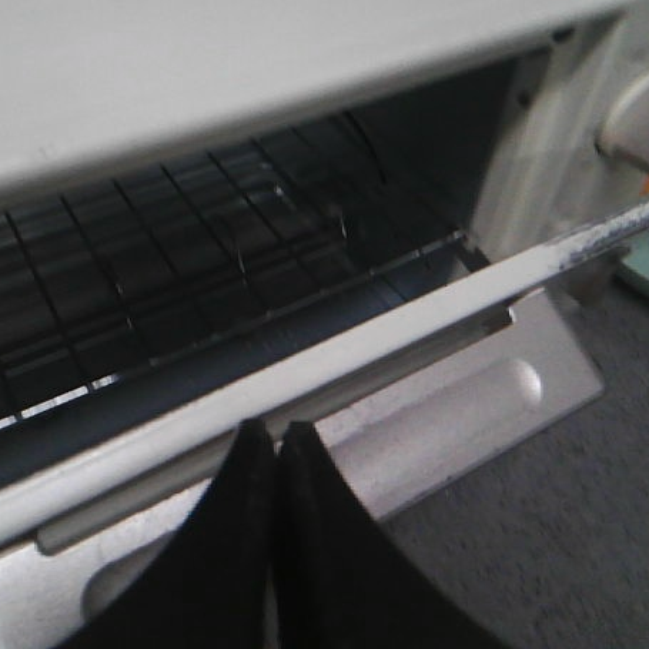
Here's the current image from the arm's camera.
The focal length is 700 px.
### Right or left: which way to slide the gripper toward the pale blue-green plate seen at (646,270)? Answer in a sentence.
To grasp the pale blue-green plate, the jaws have to slide right.

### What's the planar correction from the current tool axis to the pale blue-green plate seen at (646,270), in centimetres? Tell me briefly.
Go 20.1cm to the right and 5.6cm down.

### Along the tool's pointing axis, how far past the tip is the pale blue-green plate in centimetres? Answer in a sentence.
Along where the gripper points, the separation between its tips and the pale blue-green plate is 25.3cm.

